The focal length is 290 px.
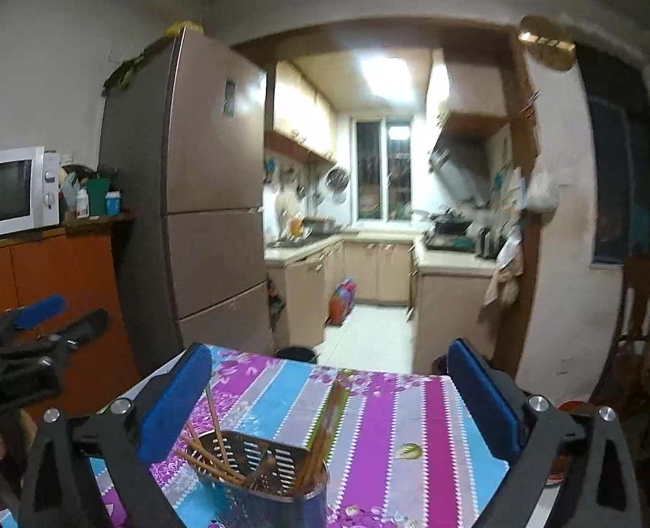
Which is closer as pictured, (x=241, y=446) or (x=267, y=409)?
(x=241, y=446)

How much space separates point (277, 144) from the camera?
2.28 meters

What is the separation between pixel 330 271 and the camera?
2.67m

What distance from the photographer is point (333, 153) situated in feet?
10.56

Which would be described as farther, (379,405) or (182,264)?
(182,264)

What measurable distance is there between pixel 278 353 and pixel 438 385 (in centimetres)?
130.1

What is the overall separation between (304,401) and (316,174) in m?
3.26

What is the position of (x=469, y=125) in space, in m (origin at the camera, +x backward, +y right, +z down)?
(-1.510, 0.911, -0.883)

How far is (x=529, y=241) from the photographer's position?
1.11 meters

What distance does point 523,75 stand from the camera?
91.3 cm

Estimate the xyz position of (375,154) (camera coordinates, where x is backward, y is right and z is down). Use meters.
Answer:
(-3.393, 0.628, -1.367)

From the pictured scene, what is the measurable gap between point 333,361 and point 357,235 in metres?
1.53

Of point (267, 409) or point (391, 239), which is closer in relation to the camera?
point (267, 409)

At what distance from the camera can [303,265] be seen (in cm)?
189.6

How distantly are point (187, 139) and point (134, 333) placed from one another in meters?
0.80

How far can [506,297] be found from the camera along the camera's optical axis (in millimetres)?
1203

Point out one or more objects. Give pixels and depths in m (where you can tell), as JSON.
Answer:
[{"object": "tall fridge", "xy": [216, 199], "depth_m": 0.999}, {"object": "microwave", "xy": [5, 192]}, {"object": "ceiling lamp", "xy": [387, 78], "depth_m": 2.227}, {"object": "orange cabinet", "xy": [47, 284]}]

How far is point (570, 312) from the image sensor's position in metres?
1.05
